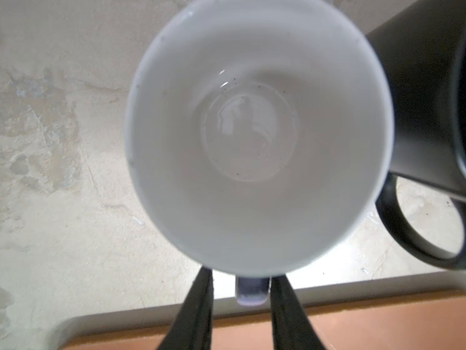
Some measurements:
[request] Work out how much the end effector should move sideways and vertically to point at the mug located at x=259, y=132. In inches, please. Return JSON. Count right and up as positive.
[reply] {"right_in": 0.4, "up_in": 1.5}
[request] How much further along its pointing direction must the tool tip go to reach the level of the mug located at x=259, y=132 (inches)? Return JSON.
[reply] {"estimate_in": 2.9}
